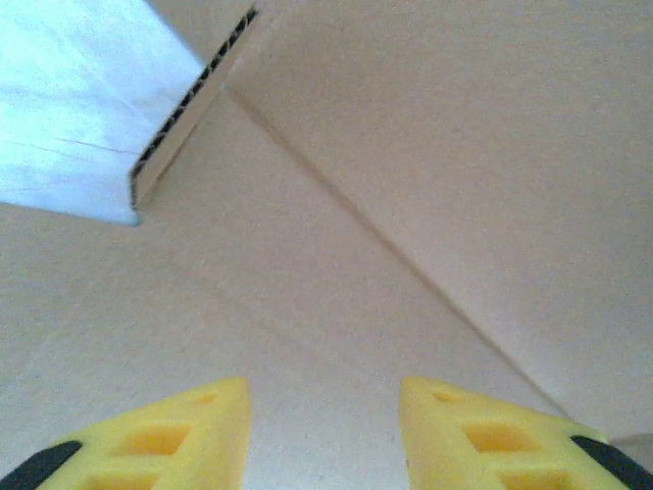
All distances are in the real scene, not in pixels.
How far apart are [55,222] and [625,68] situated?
29.8cm

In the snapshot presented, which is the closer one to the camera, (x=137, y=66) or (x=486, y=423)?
(x=486, y=423)

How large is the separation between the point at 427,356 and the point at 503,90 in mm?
129

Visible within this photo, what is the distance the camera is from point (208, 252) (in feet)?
0.422

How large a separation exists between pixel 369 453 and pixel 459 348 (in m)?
0.064

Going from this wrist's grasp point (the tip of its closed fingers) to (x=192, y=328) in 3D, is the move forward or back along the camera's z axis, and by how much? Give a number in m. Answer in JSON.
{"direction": "forward", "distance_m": 0.036}

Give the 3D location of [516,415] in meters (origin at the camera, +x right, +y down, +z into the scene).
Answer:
(0.035, 0.030, 0.070)

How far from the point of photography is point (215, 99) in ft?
0.407

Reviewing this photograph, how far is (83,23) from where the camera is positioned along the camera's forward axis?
105 millimetres

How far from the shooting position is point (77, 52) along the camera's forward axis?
10.5cm

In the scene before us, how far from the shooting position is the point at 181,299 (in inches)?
4.97

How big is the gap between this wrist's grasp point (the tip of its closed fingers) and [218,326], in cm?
5.4

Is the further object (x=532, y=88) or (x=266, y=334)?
(x=532, y=88)

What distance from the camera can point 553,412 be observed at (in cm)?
24.2

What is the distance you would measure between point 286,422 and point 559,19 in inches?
9.02

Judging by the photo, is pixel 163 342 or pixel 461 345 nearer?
pixel 163 342

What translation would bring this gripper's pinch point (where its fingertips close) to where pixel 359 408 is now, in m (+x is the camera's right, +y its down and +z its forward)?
(0.015, 0.033, 0.074)

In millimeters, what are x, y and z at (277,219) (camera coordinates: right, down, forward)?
(-15, -9, 139)

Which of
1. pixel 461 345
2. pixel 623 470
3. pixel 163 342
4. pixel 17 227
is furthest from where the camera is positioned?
pixel 461 345

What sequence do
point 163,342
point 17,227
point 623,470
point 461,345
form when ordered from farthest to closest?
1. point 461,345
2. point 163,342
3. point 17,227
4. point 623,470

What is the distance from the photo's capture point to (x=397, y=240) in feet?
0.543

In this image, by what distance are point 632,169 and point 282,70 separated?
0.793 ft

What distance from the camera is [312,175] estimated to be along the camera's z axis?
0.143 meters

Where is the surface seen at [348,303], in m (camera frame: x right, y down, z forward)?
(0.011, 0.023, 0.158)

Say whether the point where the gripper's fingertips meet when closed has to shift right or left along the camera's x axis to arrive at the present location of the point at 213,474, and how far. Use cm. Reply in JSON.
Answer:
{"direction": "left", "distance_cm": 1.8}

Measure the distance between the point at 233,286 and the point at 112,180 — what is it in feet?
0.160

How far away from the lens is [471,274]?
7.49 inches
